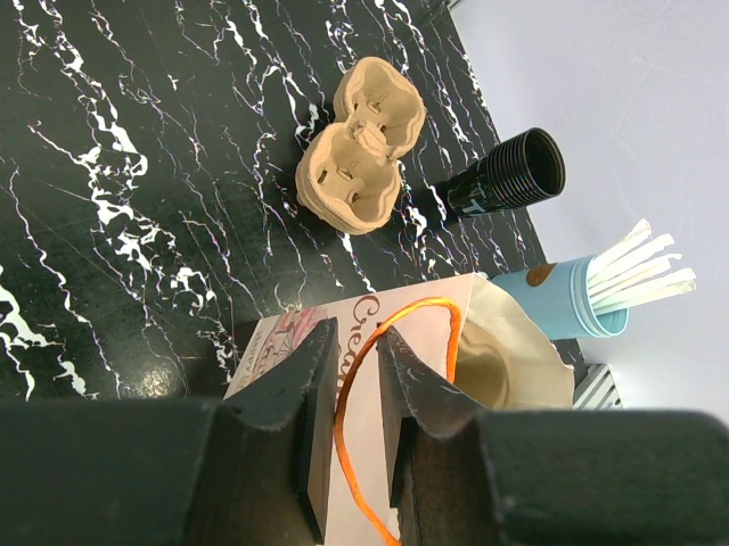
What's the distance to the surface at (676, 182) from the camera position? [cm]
64.7 cm or so.

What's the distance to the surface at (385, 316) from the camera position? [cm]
27.0 cm or so.

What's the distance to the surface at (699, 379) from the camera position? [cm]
72.5 cm or so.

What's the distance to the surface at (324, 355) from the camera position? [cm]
10.9 cm or so.

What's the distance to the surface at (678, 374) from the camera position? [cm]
74.7 cm or so.

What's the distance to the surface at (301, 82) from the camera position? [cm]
53.1 cm or so.

